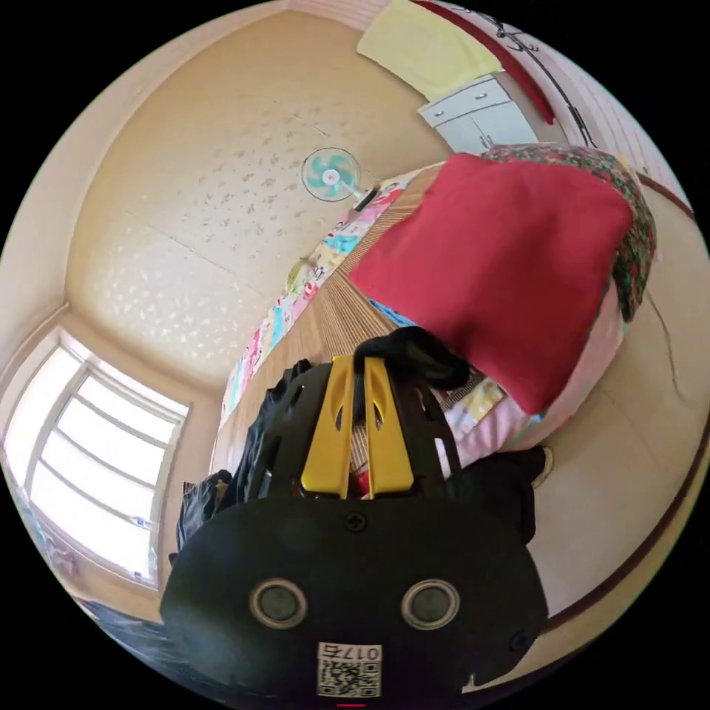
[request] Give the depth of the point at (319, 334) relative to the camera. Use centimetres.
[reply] Estimated at 80.5 centimetres.
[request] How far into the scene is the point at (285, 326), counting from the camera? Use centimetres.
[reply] Depth: 130.5 centimetres.
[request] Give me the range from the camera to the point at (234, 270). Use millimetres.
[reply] Its depth is about 1643 millimetres.
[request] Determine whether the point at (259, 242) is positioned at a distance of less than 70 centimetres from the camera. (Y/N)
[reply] N.
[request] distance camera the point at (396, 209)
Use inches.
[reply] Its depth is about 32.8 inches.
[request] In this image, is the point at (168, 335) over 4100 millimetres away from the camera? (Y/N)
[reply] N.
